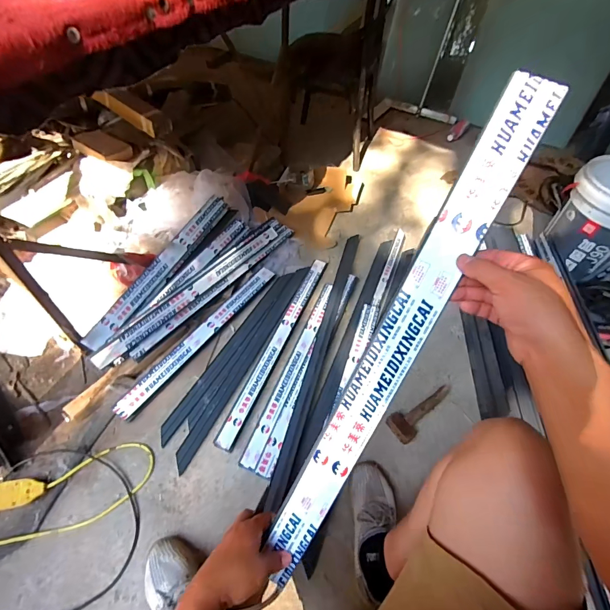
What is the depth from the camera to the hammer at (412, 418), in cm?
99.5
